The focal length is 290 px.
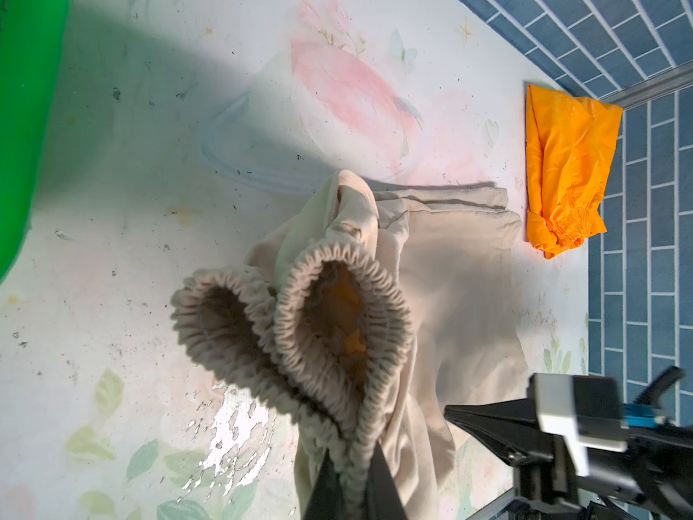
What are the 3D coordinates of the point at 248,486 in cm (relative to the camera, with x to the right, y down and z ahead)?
(-8.7, 18.7, 24.7)

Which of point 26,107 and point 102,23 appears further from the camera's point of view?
point 102,23

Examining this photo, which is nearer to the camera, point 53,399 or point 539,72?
point 53,399

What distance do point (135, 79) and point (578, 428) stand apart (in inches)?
15.15

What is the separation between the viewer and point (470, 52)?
45.9 cm

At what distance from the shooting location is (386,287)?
7.5cm

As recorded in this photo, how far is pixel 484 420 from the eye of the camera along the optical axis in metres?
0.25

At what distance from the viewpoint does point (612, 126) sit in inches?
23.39

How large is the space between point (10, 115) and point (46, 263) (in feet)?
0.36

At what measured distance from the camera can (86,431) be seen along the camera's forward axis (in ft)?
0.64

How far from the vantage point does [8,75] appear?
0.12 meters

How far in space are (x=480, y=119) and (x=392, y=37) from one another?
0.608ft

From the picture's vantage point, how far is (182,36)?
24.7cm

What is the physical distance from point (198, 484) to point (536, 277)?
0.59 metres

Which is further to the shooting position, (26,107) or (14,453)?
(14,453)

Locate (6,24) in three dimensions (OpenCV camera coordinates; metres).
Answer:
(-0.134, -0.087, 0.125)

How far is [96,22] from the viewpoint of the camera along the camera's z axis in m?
0.22
